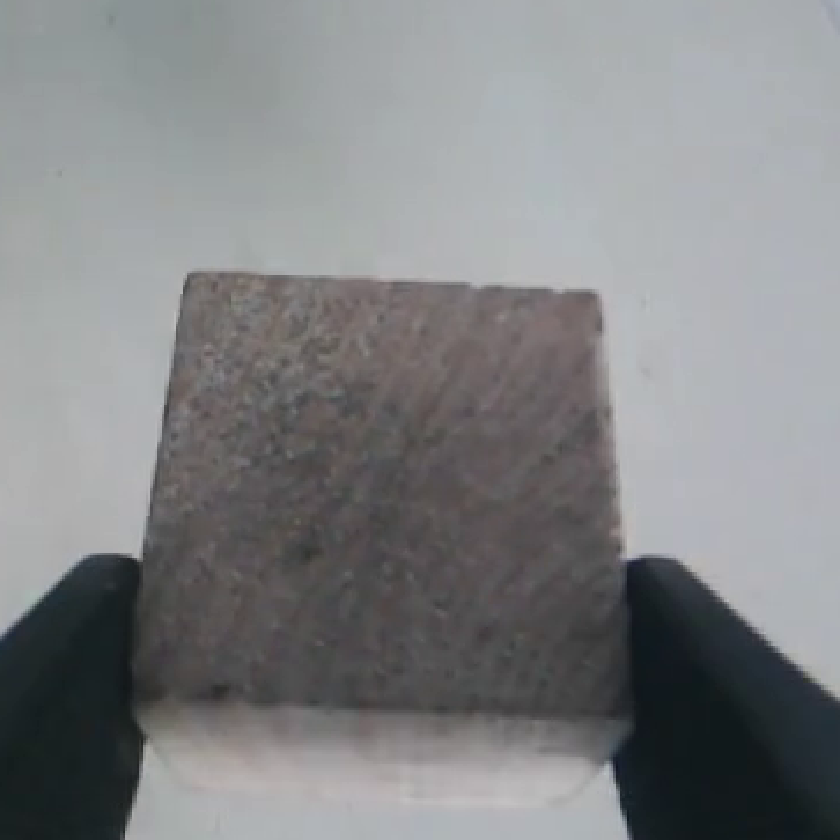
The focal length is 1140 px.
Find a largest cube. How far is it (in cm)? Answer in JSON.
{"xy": [385, 581], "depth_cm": 10.6}
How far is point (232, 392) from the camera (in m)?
0.116
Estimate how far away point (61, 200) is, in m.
0.296
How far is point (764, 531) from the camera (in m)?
0.287
